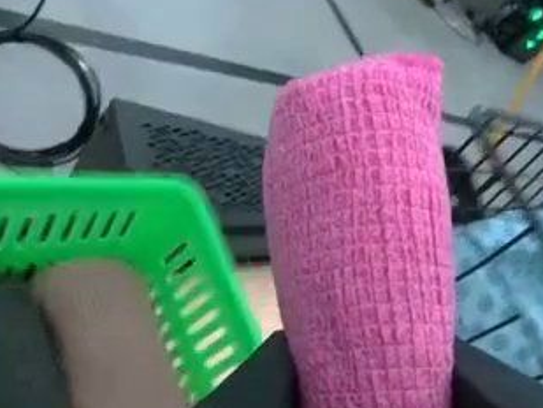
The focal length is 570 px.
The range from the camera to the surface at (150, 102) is 165.1 centimetres.
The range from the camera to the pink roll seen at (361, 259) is 8.5 centimetres.
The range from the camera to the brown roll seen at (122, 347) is 18.4 centimetres.
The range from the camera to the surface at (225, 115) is 183.2 centimetres.
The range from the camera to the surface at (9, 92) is 135.8 centimetres.
